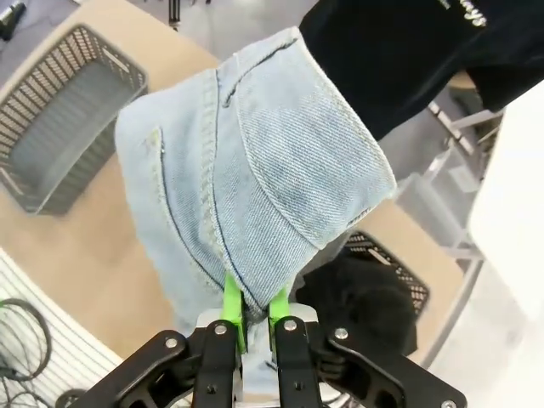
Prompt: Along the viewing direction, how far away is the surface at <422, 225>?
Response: Maybe 166.8 cm.

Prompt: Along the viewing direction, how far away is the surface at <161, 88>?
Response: Maybe 56.4 cm.

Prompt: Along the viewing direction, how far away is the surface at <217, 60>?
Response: Maybe 59.5 cm.

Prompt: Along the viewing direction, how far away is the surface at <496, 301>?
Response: Maybe 147.3 cm.

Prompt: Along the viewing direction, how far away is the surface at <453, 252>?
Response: Maybe 109.5 cm.

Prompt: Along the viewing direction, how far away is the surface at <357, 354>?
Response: Maybe 8.8 cm.

